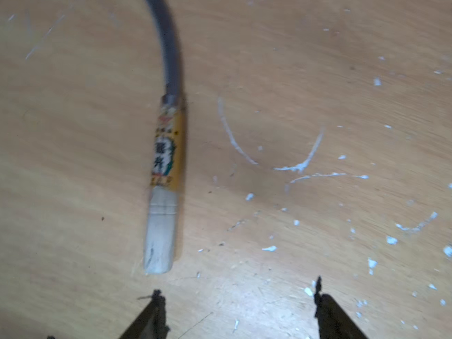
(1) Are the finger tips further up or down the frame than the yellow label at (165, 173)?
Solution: In the frame, the finger tips appear further down.
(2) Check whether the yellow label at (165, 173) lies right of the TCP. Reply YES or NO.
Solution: NO
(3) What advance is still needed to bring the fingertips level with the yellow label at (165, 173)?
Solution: 0.109 m ahead.
